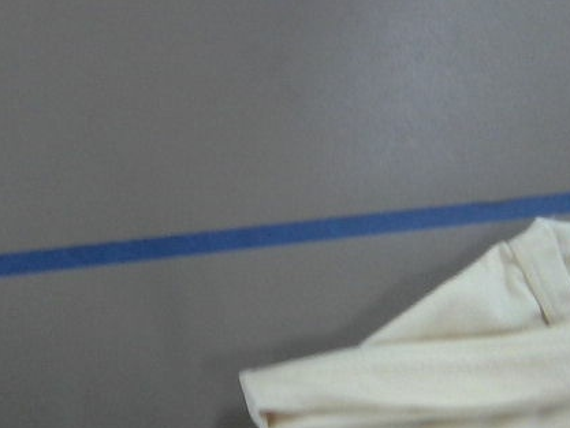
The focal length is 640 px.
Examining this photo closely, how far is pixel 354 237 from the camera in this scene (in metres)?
0.271

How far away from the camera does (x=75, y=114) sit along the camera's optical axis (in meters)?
0.279

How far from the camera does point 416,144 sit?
0.291 metres

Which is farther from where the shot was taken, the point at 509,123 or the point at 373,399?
the point at 509,123

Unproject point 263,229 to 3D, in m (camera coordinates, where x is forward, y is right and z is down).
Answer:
(0.269, -0.009, 0.006)

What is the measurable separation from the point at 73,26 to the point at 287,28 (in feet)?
0.334

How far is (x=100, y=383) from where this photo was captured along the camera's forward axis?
0.239 m

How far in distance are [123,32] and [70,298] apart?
129mm

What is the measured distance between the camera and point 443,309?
0.840ft

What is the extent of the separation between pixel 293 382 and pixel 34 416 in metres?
0.098

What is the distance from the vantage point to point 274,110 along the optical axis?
29.0 centimetres

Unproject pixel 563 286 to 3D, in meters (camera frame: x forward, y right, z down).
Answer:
(0.266, 0.112, 0.029)

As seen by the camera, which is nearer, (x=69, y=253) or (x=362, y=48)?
(x=69, y=253)

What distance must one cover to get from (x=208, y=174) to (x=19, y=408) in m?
0.120

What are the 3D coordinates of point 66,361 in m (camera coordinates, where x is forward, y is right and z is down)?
(0.241, -0.085, 0.057)

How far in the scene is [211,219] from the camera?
268 mm

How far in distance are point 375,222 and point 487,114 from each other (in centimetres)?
7.7

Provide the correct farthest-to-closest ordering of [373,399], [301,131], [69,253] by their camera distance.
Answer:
[301,131], [69,253], [373,399]

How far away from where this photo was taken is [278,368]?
0.239 metres

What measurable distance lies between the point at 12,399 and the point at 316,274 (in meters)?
0.128

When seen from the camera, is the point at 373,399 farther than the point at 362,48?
No

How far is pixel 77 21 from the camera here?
0.296 meters

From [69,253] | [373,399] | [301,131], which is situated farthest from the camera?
[301,131]
